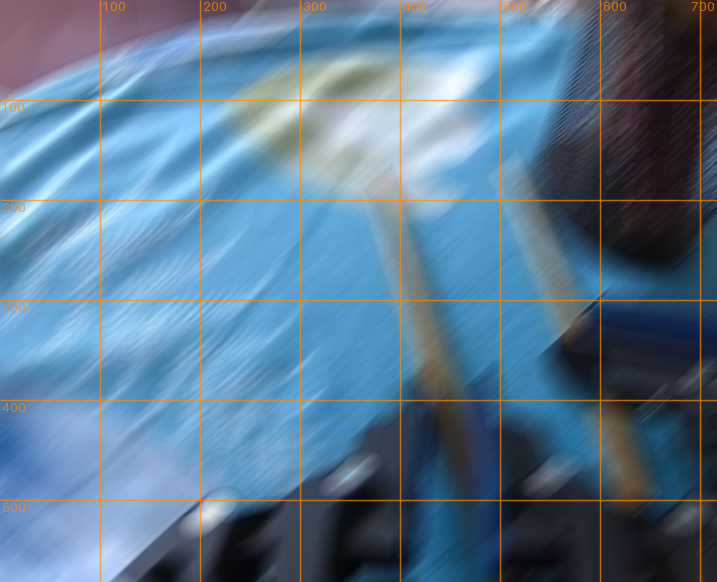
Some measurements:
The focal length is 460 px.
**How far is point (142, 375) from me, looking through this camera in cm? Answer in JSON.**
{"answer_cm": 13.1}

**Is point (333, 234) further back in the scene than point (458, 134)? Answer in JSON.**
{"answer": false}

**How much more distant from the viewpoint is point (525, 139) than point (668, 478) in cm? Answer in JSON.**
{"answer_cm": 8.8}

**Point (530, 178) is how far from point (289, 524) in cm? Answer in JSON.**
{"answer_cm": 16.6}

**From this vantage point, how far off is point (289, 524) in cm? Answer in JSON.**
{"answer_cm": 6.9}

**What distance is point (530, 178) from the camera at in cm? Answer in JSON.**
{"answer_cm": 18.2}

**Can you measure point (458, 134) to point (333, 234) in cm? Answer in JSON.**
{"answer_cm": 8.1}

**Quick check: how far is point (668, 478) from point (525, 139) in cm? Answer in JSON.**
{"answer_cm": 15.9}

